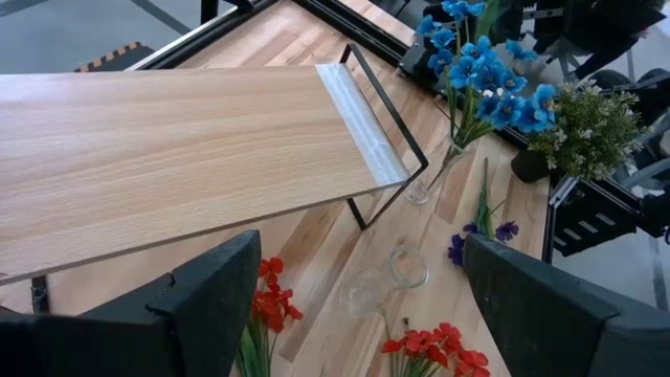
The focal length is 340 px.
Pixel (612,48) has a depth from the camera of 1.53 m.
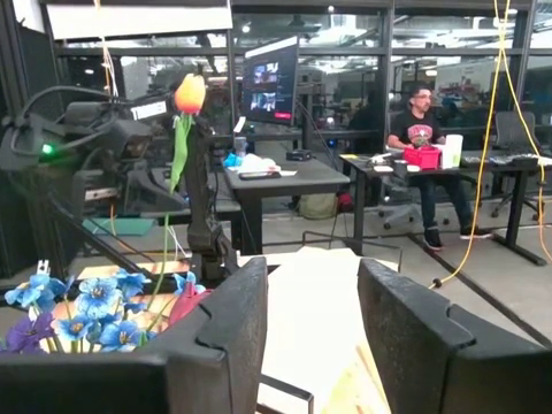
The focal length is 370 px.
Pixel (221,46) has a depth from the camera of 3.46 m.
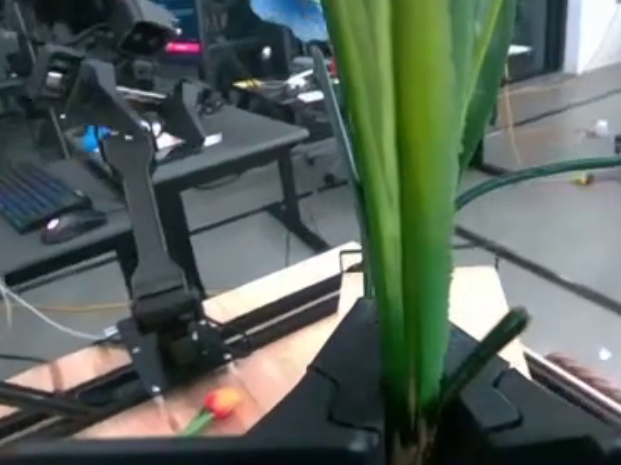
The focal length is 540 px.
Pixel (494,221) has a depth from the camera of 2.75 m.
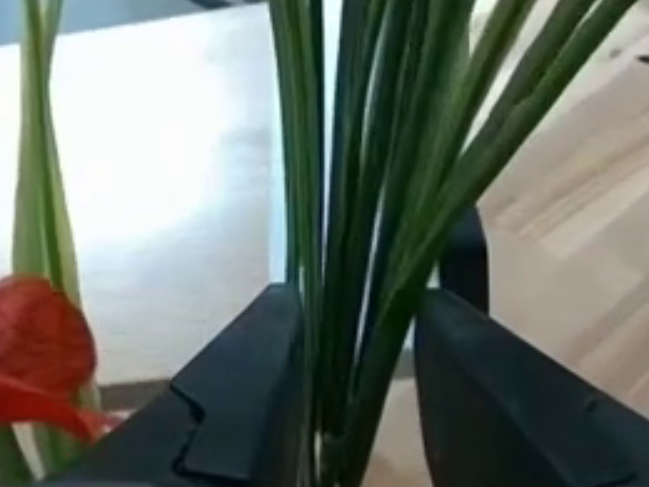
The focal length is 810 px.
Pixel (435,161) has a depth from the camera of 0.10 m.
